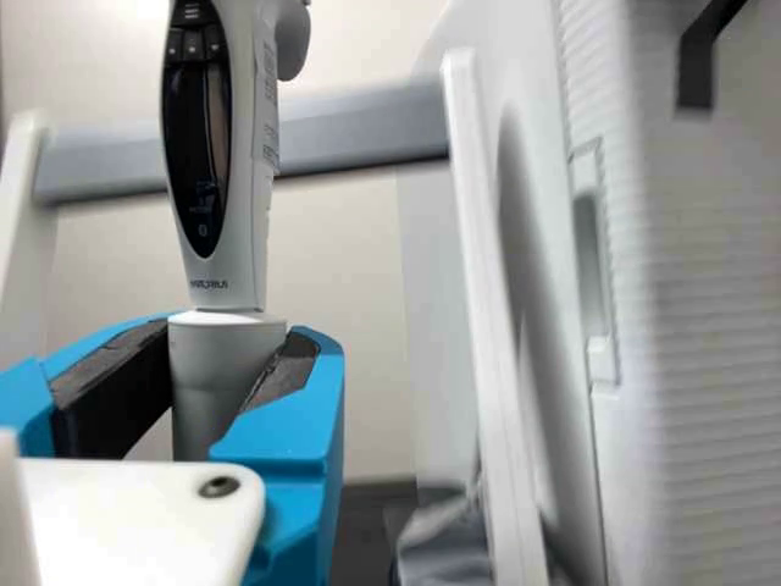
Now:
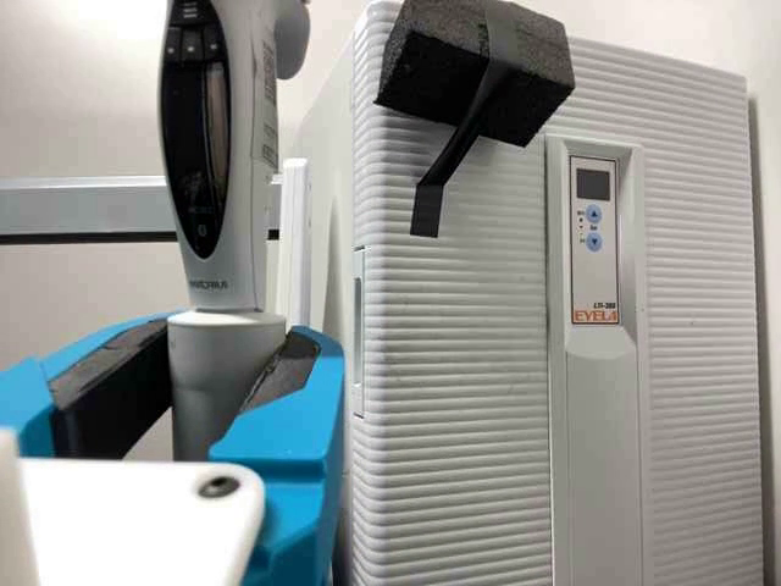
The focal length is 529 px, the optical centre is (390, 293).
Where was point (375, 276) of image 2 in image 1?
[625, 182]
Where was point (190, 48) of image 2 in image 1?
on the gripper
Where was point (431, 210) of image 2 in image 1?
[702, 71]
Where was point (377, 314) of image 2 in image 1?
[634, 237]
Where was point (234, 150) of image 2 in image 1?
moved
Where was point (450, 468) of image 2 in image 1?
[762, 453]
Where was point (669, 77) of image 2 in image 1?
out of view
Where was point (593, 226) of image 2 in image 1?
out of view
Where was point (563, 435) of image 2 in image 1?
out of view
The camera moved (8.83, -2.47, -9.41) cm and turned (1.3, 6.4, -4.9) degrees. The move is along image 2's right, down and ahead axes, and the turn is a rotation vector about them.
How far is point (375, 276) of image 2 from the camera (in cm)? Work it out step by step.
In image 1: (625, 182)
Lens distortion: small
Corrected for the turn = (625, 182) rotated by (-1.3, -6.4, 4.9) degrees = (564, 216)
Parallax in x = 564 - 375 = 189 px
Pixels from centre = 564 - 390 = 174 px
Depth = (focal length * move right - pixels from centre * move ahead) / parallax = (529 * 8.83 - 174 * (-9.41)) / 189 = (4671.07 - (-1637.34)) / 189 = 6308.41 / 189 = 33.4 cm
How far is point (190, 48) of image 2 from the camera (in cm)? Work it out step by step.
In image 1: it moves with the camera, so can't triangulate
Depth by eye ≈ 10.4 cm
